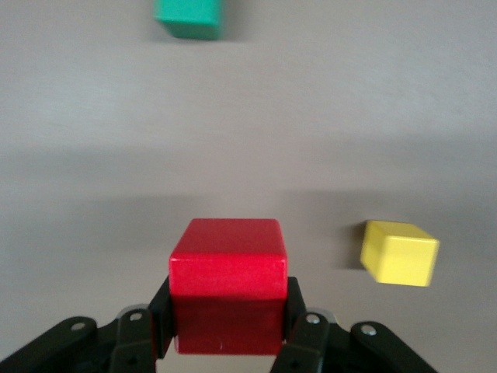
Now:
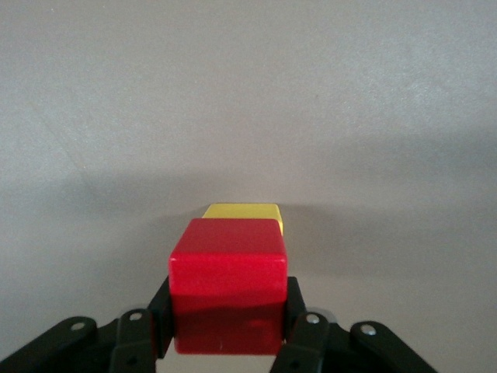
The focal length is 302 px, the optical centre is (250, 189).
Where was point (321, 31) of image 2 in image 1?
[469, 116]
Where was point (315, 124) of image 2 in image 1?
[452, 175]
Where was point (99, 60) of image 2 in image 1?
[313, 117]
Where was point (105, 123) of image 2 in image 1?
[308, 160]
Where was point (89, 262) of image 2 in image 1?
hidden
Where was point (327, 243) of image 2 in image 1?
[444, 253]
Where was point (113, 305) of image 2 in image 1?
hidden
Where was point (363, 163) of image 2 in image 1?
[478, 203]
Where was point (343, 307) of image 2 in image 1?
[446, 296]
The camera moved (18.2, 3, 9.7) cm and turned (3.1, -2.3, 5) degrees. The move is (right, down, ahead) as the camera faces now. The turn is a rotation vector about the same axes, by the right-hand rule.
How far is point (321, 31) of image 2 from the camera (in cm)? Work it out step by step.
Match in image 1: (469, 116)
Lens distortion: small
Corrected for the turn = (469, 116) rotated by (-3.1, 2.3, -5) degrees = (478, 112)
Disparity in x = 478 - 321 = 157 px
Pixels from centre = 478 - 250 = 228 px
Depth = (focal length · move right - pixels from centre · move ahead) / disparity = (302 · 18.2 - 228 · 9.7) / 157 = (5496.4 - 2211.6) / 157 = 3284.8 / 157 = 20.9 cm
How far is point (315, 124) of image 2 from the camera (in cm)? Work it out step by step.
Match in image 1: (452, 175)
Lens distortion: small
Corrected for the turn = (452, 175) rotated by (-3.1, 2.3, -5) degrees = (468, 173)
Disparity in x = 468 - 315 = 153 px
Pixels from centre = 468 - 250 = 218 px
Depth = (focal length · move right - pixels from centre · move ahead) / disparity = (302 · 18.2 - 218 · 9.7) / 153 = (5496.4 - 2114.6) / 153 = 3381.8 / 153 = 22.1 cm
